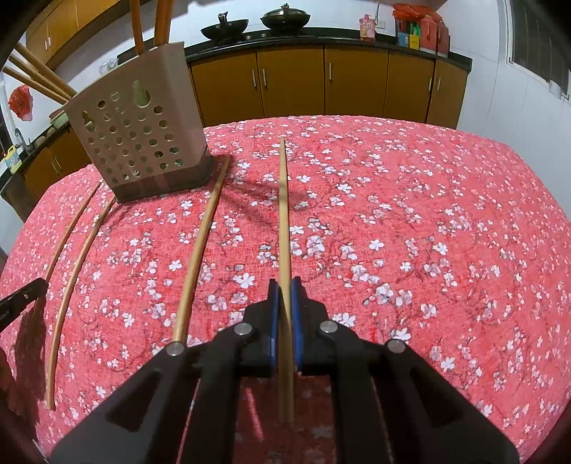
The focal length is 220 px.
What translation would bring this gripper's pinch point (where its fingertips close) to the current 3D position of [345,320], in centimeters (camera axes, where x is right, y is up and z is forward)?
(3.4, -1.3, -1.4)

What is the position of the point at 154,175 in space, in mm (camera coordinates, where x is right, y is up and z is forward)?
(-133, 59, 190)

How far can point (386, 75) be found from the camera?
3.278 ft

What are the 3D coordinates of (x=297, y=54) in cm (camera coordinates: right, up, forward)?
(7.3, 99.1, 91.6)

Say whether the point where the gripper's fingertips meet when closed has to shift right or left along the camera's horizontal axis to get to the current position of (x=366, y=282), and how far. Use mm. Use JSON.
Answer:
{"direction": "right", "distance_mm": 50}

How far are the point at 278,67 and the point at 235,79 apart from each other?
0.26 metres

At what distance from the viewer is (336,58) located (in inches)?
36.87

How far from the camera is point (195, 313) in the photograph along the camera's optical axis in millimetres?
124

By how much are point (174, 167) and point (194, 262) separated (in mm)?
106

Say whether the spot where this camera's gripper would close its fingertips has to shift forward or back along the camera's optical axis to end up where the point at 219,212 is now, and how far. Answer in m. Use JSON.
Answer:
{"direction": "forward", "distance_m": 0.051}

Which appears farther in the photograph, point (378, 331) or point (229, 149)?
point (229, 149)

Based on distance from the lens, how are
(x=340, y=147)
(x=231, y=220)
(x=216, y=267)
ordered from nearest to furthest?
1. (x=216, y=267)
2. (x=231, y=220)
3. (x=340, y=147)

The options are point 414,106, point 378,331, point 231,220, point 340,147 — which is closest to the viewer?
point 378,331

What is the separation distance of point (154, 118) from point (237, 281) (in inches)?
6.00

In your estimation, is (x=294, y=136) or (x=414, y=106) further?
(x=414, y=106)

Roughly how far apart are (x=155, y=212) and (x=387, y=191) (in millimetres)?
222

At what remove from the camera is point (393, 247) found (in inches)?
5.65

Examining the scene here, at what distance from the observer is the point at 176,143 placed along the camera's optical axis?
16.9 centimetres

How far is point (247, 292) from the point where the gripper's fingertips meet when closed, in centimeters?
2.4

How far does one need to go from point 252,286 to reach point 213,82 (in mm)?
1303

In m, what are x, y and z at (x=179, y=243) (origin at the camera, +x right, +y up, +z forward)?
(-0.084, -0.008, 0.161)

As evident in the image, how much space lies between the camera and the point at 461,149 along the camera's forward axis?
0.25 meters

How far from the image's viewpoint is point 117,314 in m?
0.12

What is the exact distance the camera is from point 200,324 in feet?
0.39

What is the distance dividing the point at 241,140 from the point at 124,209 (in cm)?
17.0

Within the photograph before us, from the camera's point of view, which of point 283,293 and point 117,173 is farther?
point 117,173

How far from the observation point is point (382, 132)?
0.27 metres
